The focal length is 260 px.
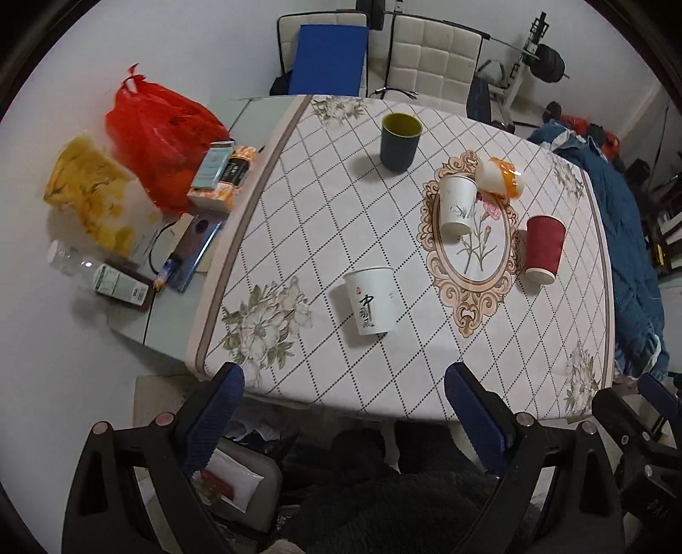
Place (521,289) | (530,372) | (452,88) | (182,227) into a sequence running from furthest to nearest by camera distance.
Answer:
(452,88), (182,227), (521,289), (530,372)

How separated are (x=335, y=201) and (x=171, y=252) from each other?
1.139ft

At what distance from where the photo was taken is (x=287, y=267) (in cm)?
43.0

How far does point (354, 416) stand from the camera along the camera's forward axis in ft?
1.271

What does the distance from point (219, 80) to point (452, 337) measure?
982 millimetres

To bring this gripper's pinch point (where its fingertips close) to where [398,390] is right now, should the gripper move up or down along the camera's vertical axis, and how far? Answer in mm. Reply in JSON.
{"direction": "down", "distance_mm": 118}

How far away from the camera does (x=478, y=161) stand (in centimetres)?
48.3

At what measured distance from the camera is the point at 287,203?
0.463 metres

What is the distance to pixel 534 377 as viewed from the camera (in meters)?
0.362

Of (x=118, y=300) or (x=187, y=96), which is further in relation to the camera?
(x=187, y=96)

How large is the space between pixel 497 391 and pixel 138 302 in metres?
0.664

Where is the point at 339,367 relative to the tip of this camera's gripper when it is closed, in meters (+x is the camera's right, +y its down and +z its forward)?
(-0.005, 0.082, 0.255)

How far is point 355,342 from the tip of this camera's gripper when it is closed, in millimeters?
269

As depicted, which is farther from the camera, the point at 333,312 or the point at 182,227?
the point at 182,227

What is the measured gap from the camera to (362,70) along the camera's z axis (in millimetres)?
819

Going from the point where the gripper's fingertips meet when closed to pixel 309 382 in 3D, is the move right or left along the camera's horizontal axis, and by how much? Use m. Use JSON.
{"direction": "left", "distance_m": 0.051}

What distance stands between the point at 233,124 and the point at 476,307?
0.706 m

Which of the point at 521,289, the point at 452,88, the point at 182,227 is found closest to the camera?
the point at 521,289

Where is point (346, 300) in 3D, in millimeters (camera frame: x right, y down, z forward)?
(6, 17, 412)

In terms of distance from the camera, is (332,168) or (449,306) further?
(332,168)

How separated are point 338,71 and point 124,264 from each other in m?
1.027

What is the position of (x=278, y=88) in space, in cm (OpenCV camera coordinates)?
(-29.3, -91.5, 90.3)

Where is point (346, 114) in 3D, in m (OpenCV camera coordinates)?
(0.009, -0.419, 0.527)

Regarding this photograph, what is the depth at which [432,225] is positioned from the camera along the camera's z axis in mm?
442

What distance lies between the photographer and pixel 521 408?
34.9 centimetres

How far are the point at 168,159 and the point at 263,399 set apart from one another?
0.497 meters

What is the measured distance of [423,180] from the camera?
468 millimetres
